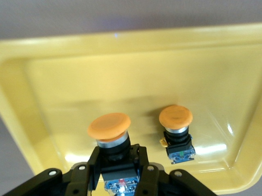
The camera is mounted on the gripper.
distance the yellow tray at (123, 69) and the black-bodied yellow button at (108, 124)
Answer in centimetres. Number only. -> 6.7
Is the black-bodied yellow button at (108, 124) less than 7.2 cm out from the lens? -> No
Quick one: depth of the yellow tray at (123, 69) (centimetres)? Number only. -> 17.9
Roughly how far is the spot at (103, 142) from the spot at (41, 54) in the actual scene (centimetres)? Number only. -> 10.0
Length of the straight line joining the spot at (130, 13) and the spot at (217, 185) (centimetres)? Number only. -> 29.6
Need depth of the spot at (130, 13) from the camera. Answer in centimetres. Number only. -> 15.1
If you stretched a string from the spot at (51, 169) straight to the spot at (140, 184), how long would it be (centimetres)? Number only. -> 6.6
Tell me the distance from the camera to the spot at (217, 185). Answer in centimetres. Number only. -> 26.7
